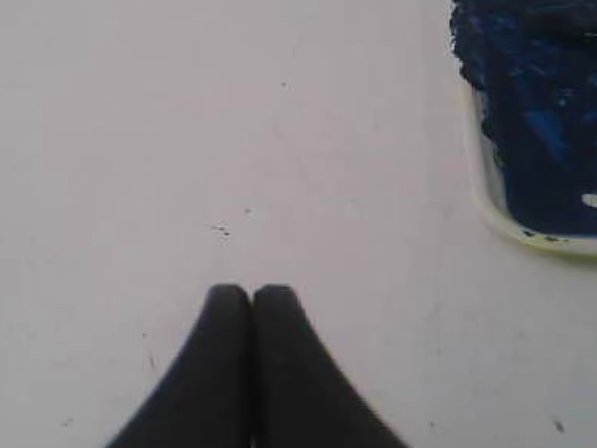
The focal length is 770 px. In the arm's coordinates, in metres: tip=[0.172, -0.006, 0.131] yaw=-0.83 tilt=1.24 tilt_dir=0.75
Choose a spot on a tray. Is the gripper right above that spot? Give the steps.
Tray: at (492, 205)
Where the gripper would land: below the picture
Error right in the picture ≈ 0.100 m
Error up in the picture ≈ 0.162 m
Picture right, in the arm's axes = (cos(yaw), sin(yaw)) = (cos(-0.83), sin(-0.83)) = (0.675, -0.738)
Picture up, in the arm's axes = (-sin(yaw), cos(yaw)) = (0.738, 0.675)
Move = error right * picture right + error up * picture up = 0.100 * (0.675, -0.738) + 0.162 * (0.738, 0.675) = (0.187, 0.036) m
Goal = tip + move = (0.172, -0.006) + (0.187, 0.036) = (0.359, 0.030) m
Distance to move = sqrt(0.187^2 + 0.036^2) = 0.190 m
Lined up (within 0.02 m)? 0.190 >= 0.02, so no
